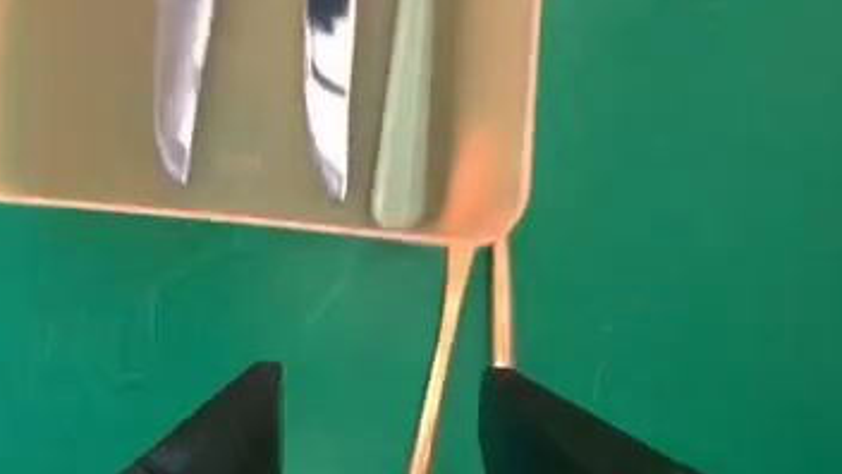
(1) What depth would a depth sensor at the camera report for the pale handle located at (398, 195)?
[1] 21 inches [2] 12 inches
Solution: 2
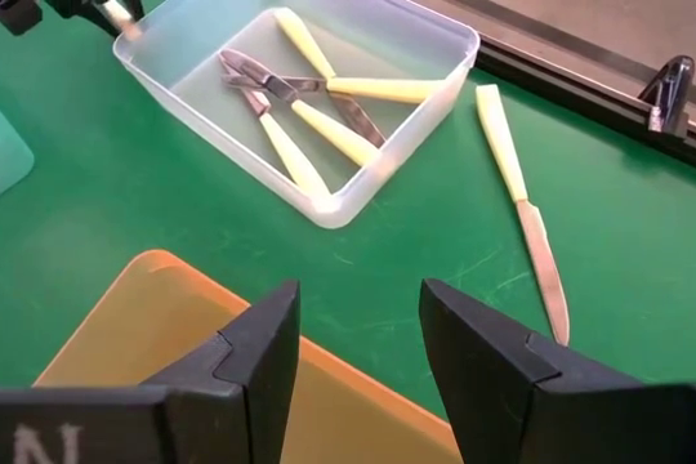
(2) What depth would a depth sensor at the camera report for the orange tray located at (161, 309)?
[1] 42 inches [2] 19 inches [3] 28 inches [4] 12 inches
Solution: 4
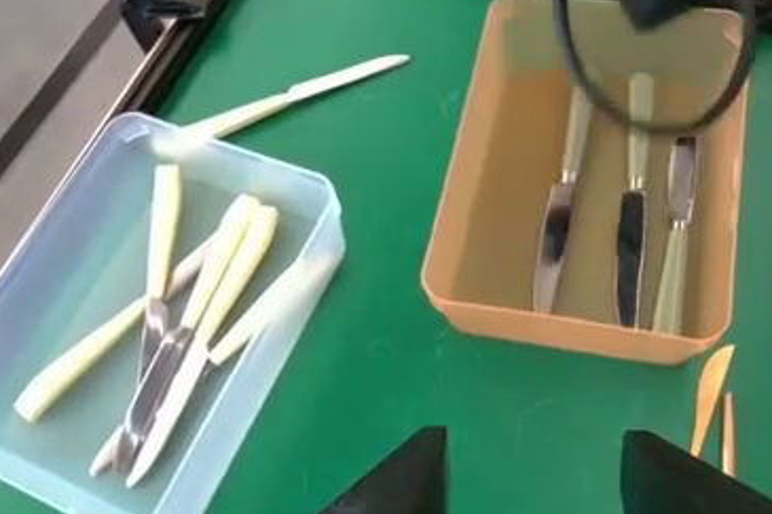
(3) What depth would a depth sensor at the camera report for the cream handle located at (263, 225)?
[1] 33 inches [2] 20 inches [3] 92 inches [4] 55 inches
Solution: 2
